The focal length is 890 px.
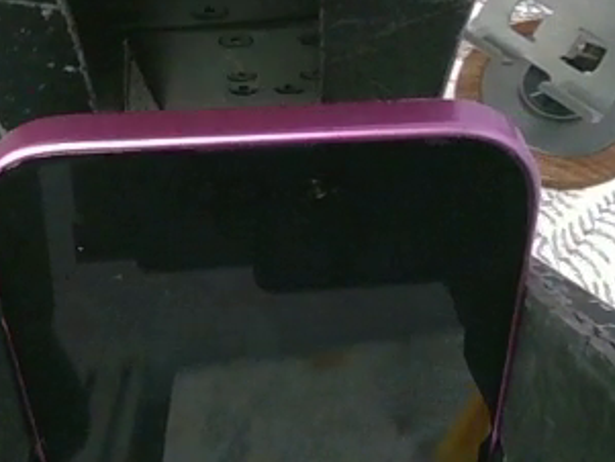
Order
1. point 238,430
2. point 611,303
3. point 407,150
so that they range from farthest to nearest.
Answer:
1. point 611,303
2. point 238,430
3. point 407,150

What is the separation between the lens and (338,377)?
12.4 centimetres

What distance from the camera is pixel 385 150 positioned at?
106 millimetres

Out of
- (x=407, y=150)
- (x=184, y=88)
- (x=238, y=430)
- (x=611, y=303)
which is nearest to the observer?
(x=407, y=150)

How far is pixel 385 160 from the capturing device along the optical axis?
0.107 meters

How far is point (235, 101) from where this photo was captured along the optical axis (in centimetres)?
17.5

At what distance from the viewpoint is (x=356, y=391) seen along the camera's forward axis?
0.412 ft

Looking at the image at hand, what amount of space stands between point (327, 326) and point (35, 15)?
58mm

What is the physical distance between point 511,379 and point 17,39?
0.086 m

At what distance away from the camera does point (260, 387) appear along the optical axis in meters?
0.125

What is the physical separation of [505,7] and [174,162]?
0.293 m

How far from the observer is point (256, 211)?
110 millimetres

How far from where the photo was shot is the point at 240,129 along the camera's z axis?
4.13 inches

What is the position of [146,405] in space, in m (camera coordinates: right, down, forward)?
(-0.023, 0.024, 0.126)

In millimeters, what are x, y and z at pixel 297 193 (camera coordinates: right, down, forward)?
(-1, -5, 109)

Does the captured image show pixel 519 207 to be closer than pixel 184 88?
Yes

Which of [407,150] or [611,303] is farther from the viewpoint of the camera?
[611,303]

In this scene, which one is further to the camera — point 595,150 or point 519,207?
point 595,150

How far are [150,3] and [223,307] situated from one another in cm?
5.5

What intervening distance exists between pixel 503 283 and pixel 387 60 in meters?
0.036

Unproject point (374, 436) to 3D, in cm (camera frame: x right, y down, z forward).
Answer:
(0.9, 2.9, 13.0)

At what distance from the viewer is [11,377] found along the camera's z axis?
0.404 feet

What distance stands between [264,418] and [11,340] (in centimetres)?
3.7
